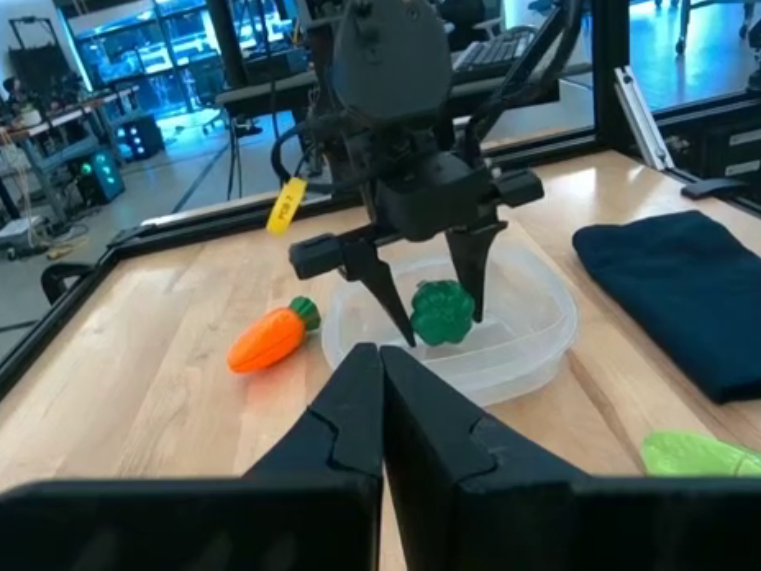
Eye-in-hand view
Prompt: If a cloth is pulled across the picture starting from the left edge, which gets covered first: the dark green toy pepper at pixel (442,302) or the toy carrot at pixel (274,335)?
A: the dark green toy pepper
B: the toy carrot
Response: B

Prompt: Which way would a fan aimed from the toy carrot at pixel (274,335) at the dark green toy pepper at pixel (442,302) push the air, right or left as seen by the camera?
A: right
B: left
Response: A

